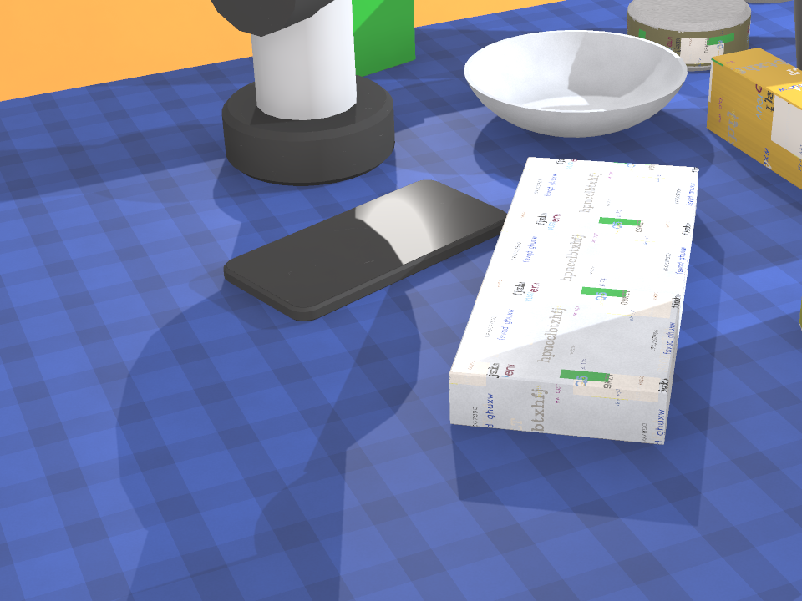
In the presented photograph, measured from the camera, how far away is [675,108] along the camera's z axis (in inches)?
40.03

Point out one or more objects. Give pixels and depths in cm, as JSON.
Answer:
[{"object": "bowl", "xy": [575, 81], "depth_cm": 104.5}, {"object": "phone", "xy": [364, 249], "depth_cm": 84.5}]

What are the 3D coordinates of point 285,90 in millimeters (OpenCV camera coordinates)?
(-69, -125, 926)

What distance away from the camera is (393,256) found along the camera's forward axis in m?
0.836

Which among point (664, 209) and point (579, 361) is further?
point (664, 209)

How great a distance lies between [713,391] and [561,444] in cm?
8.3

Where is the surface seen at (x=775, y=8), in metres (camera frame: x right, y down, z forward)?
(0.282, -0.220, 1.175)

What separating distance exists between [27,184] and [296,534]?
1.291 ft

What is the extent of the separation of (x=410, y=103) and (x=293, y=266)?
0.246m

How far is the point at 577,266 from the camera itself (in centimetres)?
77.8

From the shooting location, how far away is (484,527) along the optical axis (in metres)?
0.646

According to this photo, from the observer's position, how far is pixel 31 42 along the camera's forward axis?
1.389 metres

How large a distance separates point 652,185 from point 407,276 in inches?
5.71

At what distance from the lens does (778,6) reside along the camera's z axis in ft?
3.869

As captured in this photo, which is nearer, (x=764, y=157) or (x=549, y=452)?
(x=549, y=452)

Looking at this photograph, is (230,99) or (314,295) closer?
(314,295)

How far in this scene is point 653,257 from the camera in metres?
0.783

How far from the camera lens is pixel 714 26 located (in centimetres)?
105.5
